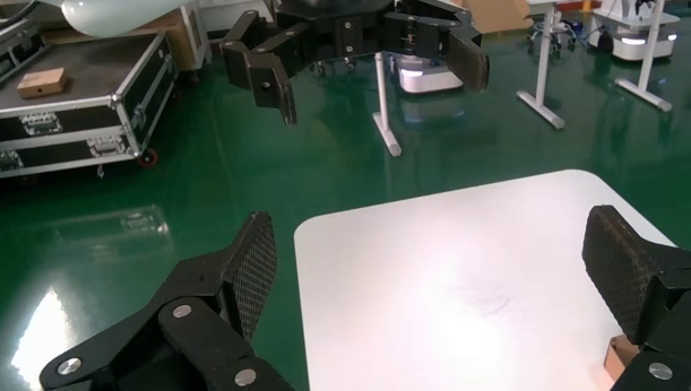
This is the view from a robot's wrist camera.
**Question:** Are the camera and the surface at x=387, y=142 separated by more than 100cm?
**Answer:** Yes.

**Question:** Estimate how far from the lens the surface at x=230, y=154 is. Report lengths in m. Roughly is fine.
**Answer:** Maybe 2.83m.

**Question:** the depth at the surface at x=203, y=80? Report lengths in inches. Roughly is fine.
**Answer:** Maybe 154in.

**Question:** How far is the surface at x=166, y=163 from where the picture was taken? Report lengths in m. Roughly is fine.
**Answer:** It's 2.79m away.

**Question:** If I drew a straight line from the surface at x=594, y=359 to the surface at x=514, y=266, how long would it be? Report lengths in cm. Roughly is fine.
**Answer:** 19cm

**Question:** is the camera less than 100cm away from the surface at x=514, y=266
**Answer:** Yes.

